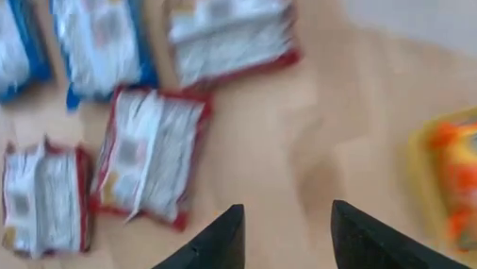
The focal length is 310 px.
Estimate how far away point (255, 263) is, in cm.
33.9
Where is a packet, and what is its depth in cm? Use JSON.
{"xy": [46, 169], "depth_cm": 35.1}
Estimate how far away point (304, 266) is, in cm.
32.9
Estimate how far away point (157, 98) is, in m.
0.333
